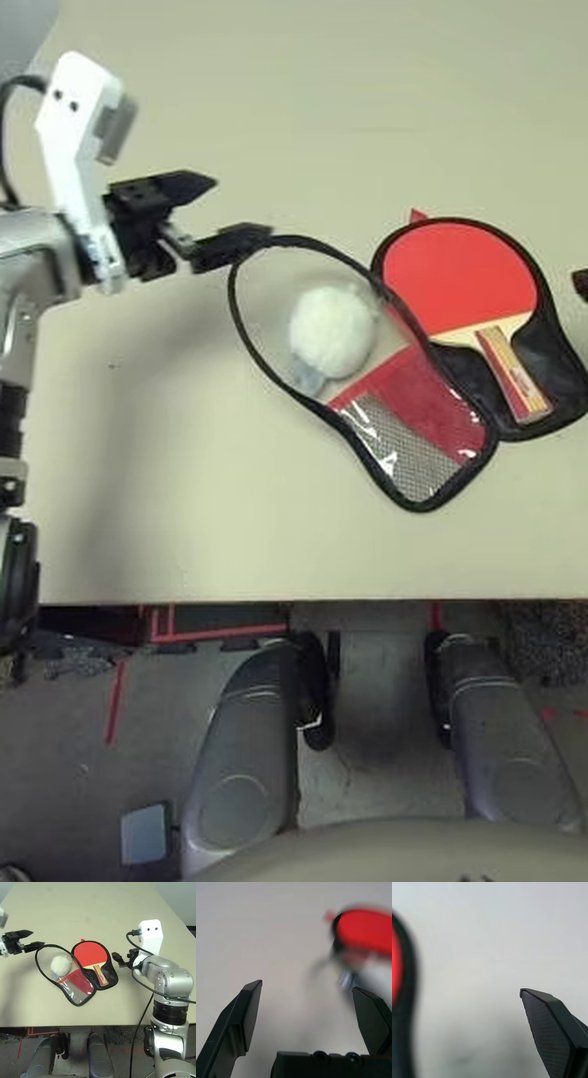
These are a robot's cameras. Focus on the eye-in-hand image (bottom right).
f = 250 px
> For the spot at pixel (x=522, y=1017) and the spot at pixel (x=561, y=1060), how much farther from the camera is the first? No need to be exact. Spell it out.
six inches
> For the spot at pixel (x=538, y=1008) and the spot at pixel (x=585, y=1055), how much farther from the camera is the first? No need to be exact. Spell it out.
one inch
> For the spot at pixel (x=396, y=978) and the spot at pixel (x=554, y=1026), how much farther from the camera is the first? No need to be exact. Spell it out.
five inches
